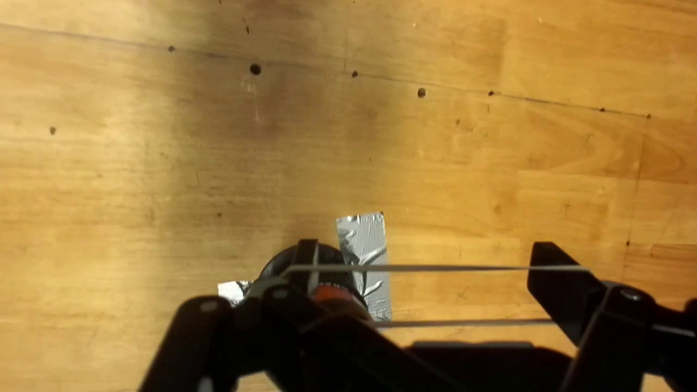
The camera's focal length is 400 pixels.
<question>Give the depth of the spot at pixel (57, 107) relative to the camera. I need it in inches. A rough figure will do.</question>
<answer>12 inches</answer>
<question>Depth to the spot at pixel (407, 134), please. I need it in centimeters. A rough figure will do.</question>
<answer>39 centimeters</answer>
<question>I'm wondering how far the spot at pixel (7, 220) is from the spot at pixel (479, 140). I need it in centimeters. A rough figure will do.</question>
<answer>42 centimeters</answer>
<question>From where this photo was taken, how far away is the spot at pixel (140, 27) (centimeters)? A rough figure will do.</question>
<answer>32 centimeters</answer>
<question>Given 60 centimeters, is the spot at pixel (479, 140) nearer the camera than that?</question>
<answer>Yes</answer>
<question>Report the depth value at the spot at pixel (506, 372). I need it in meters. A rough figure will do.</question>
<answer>0.09 meters</answer>
